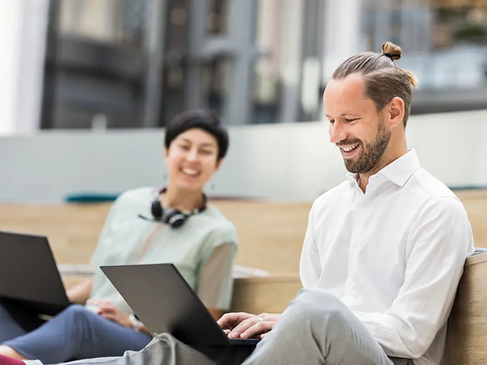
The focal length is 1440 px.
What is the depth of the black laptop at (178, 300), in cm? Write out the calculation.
Opposite edges: (101, 267), (259, 339)
Physical span: about 37.0 cm
Apparent span = sqrt((259 - 101)^2 + (339 - 267)^2) = 174 px
Depth = focal length * physical span / apparent span = 1440 * 37.0 / 174 = 306.2 cm
